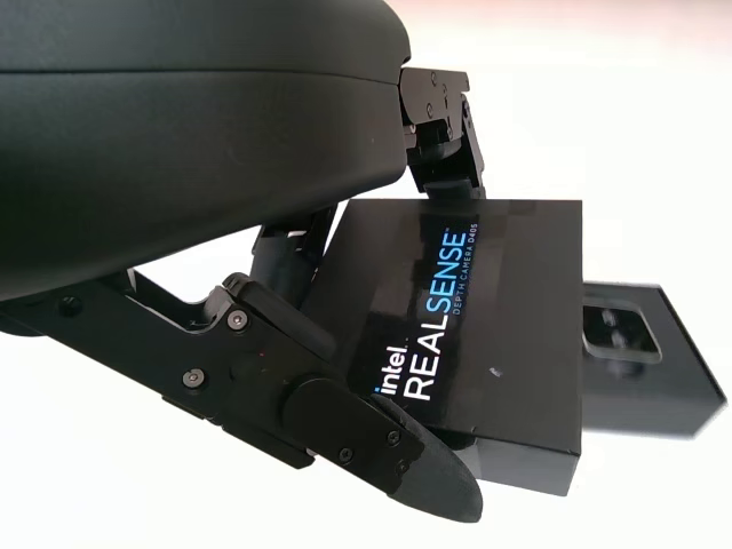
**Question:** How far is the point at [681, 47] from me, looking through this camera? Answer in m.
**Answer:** The point at [681, 47] sits about 0.47 m away.

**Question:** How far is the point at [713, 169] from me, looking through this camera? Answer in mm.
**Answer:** About 394 mm.

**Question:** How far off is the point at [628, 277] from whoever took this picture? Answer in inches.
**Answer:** Looks like 13 in.

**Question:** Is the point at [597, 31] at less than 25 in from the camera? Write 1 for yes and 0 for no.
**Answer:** 1

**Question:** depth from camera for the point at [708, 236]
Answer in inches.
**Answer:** Maybe 14 in.

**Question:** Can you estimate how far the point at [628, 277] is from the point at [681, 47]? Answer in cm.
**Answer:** About 31 cm apart.

